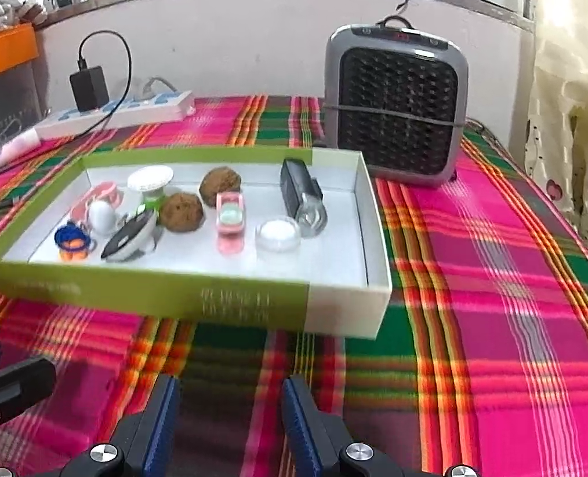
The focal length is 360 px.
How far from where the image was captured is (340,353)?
0.17 m

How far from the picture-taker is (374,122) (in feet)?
0.90

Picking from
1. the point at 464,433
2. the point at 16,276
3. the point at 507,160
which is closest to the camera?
the point at 464,433

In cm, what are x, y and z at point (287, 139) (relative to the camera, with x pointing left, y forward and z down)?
(0.4, 37.9, -10.8)

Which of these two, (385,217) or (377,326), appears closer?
(377,326)

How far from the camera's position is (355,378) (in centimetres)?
15.4

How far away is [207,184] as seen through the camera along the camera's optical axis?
0.24 meters

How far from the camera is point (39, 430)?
0.381 ft

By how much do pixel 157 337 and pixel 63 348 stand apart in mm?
55

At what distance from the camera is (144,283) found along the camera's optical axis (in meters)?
0.16

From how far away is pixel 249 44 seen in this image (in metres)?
0.55

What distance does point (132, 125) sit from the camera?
1.440 ft

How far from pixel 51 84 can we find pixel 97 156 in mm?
490

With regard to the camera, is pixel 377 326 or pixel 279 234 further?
pixel 279 234

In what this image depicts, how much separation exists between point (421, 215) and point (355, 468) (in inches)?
8.86

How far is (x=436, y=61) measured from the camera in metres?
0.23

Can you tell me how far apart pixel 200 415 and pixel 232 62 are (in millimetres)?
578

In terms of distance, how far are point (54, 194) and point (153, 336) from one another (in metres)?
0.17

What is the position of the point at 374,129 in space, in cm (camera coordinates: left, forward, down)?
(-6.7, 27.6, -8.8)

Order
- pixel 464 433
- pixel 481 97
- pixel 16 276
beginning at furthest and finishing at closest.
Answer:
pixel 481 97
pixel 16 276
pixel 464 433

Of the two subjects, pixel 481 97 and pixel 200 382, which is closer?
pixel 200 382

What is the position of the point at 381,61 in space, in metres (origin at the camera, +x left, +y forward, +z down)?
(-0.071, 0.244, -0.136)

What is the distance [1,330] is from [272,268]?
0.18m
